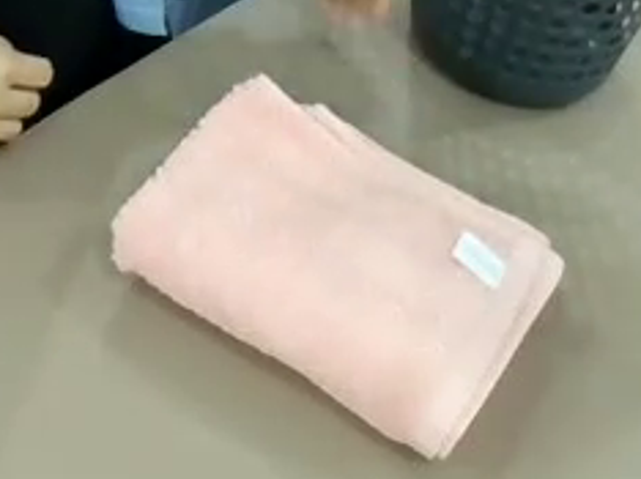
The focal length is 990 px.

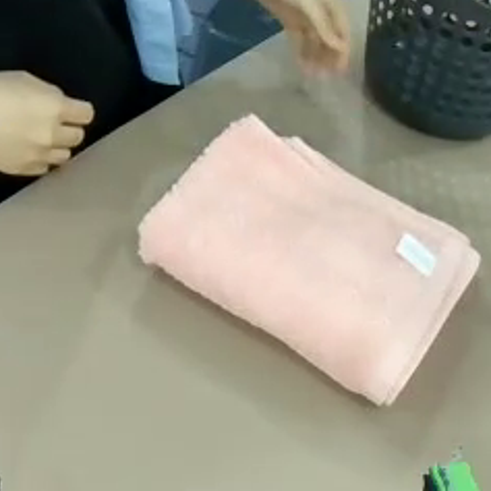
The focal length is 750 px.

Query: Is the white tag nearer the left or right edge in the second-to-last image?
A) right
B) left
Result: A
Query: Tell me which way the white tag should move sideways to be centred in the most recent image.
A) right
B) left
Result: B
